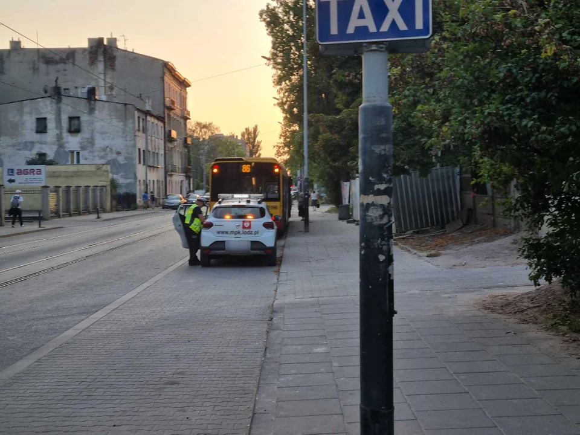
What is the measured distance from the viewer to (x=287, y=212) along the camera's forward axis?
28.9m

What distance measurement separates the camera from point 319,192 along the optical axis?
7850 centimetres

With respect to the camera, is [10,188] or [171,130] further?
[171,130]

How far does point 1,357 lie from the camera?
23.0 feet

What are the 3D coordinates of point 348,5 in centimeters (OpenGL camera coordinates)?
(32, 117, -364)

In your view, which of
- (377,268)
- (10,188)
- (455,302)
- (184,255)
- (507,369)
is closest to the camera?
(377,268)

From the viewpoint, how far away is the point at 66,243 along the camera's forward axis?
23.1 meters

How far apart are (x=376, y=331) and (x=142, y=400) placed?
8.82 ft

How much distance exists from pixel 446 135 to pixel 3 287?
8.74 meters

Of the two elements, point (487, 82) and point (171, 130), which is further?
point (171, 130)

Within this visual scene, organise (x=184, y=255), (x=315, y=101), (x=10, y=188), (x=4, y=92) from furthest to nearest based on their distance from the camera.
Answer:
1. (x=4, y=92)
2. (x=10, y=188)
3. (x=315, y=101)
4. (x=184, y=255)

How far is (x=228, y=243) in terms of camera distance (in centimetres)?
1507

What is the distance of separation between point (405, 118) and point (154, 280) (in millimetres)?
9573

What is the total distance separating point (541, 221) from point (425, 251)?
30.8 feet

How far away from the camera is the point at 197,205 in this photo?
16047 millimetres

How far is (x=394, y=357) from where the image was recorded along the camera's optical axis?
6406 mm

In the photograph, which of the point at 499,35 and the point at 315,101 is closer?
the point at 499,35

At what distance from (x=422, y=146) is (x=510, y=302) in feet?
37.0

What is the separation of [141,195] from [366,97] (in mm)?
61406

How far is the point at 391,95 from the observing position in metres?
10.5

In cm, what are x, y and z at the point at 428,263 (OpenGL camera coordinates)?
(306, -101, -1453)

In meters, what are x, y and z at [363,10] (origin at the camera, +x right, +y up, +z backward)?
(0.40, 1.14, -3.62)

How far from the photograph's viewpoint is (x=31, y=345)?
755 cm
